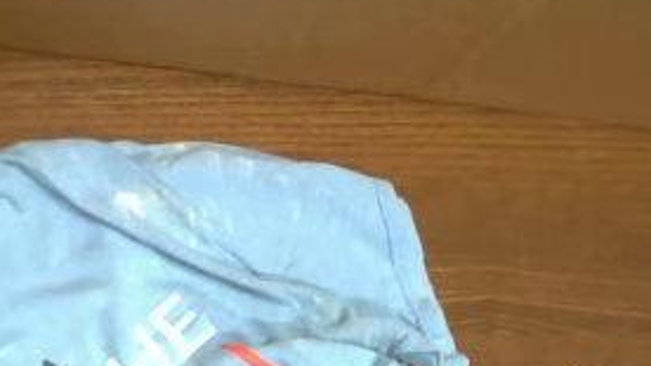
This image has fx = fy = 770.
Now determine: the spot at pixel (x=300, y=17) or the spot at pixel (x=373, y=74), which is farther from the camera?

spot at pixel (x=373, y=74)

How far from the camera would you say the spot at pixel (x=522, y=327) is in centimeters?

55.0

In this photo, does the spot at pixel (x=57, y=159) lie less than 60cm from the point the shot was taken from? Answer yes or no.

Yes

